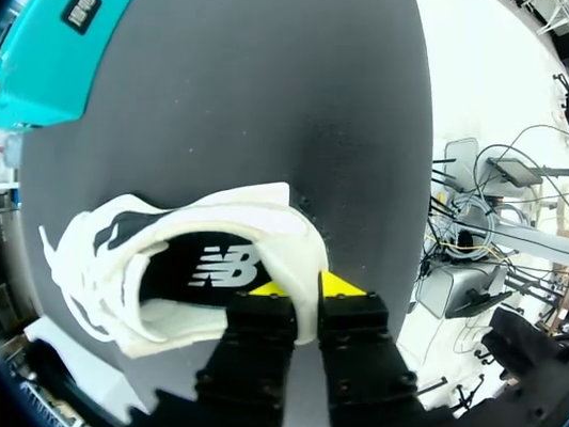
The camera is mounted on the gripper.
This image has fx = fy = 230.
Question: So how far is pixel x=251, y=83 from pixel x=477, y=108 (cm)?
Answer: 147.3 cm.

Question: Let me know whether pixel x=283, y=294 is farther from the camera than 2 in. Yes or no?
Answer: Yes.

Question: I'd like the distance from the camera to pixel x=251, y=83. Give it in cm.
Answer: 17.7 cm.

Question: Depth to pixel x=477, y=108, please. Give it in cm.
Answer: 87.1 cm.

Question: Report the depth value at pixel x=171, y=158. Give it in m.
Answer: 0.187 m.

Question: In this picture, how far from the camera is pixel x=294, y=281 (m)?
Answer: 0.095 m.

